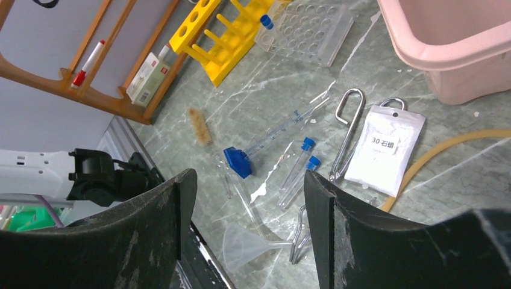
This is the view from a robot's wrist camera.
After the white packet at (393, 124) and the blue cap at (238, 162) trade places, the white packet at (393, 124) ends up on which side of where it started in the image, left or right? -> Left
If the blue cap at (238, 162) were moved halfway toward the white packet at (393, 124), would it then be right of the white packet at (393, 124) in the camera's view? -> No
